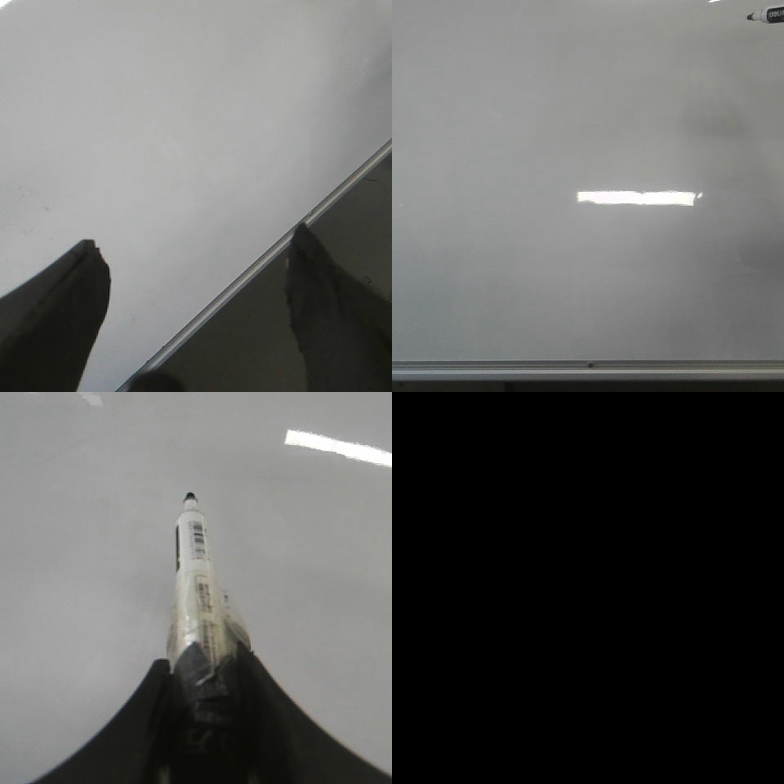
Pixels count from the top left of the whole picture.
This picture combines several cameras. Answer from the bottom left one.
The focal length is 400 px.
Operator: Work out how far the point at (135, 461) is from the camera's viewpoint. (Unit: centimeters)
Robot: 26.8 centimeters, roughly.
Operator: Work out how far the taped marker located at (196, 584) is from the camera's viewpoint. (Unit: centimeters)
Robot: 12.2 centimeters, roughly.
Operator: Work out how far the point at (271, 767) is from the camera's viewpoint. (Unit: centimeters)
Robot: 6.5 centimeters, roughly.
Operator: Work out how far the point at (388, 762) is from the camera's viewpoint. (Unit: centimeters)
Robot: 27.4 centimeters, roughly.
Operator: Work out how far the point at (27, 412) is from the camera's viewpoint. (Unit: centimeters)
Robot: 28.0 centimeters, roughly.
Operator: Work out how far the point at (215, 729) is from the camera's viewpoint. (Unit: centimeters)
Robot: 8.7 centimeters, roughly.
